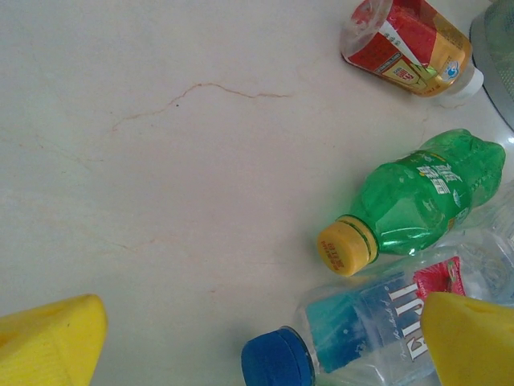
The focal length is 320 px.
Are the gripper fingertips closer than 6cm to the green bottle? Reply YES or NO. NO
